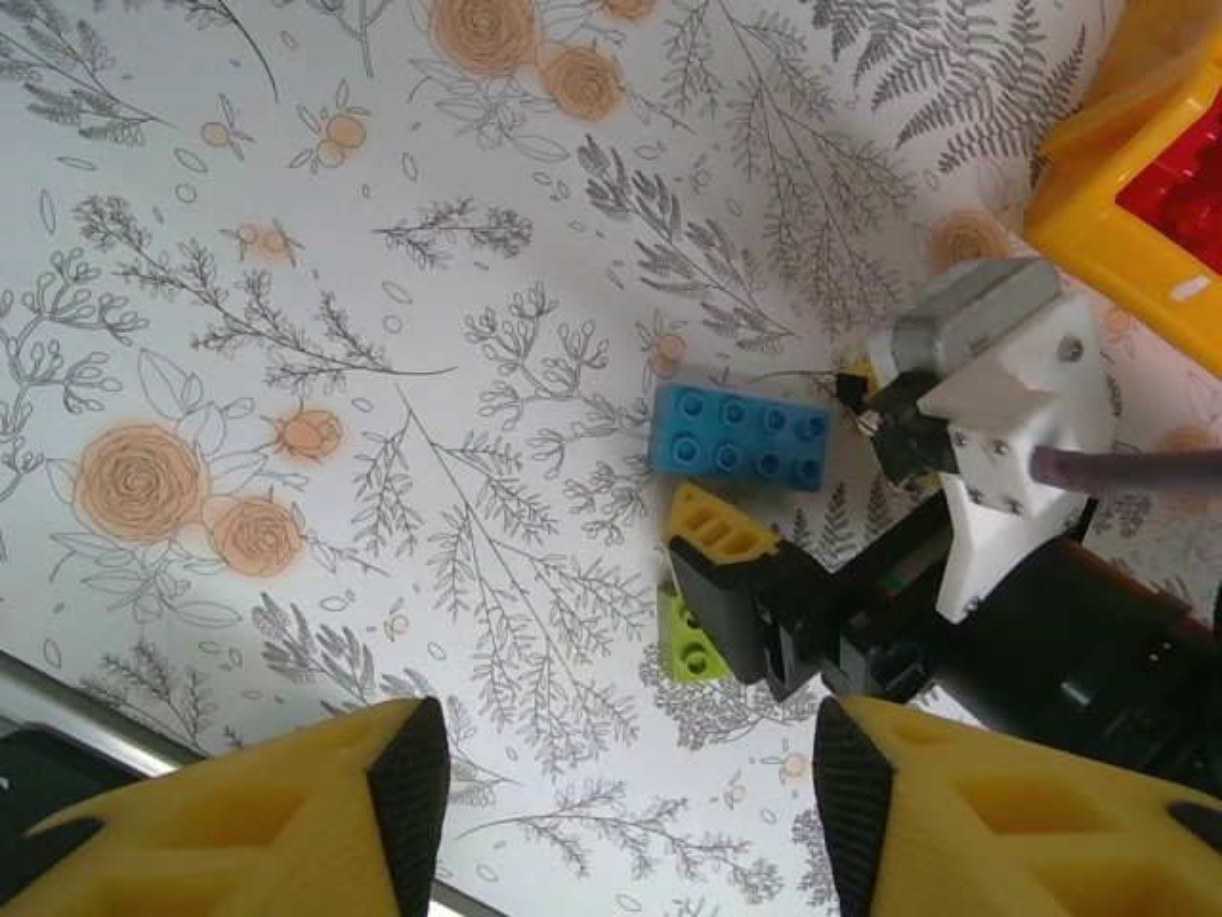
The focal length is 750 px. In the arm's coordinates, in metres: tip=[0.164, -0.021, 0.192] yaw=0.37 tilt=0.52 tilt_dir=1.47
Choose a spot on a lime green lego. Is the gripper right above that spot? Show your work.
Lime green lego: at (692, 640)
Where the gripper would land: (504, 559)
Offset right in the image: about 0.064 m
Offset up in the image: about -0.030 m
Image right, in the arm's axes = (cos(yaw), sin(yaw)) = (cos(0.37), sin(0.37)) = (0.932, 0.362)
Image up, in the arm's axes = (-sin(yaw), cos(yaw)) = (-0.362, 0.932)
Move = offset right * image right + offset up * image up = 0.064 * (0.932, 0.362) + (-0.030) * (-0.362, 0.932) = (0.071, -0.005) m
New position = tip + move = (0.164, -0.021) + (0.071, -0.005) = (0.235, -0.026) m
Distance to move = sqrt(0.071^2 + (-0.005)^2) = 0.071 m
Lined up (within 0.02 m)? 0.071 >= 0.02, so no
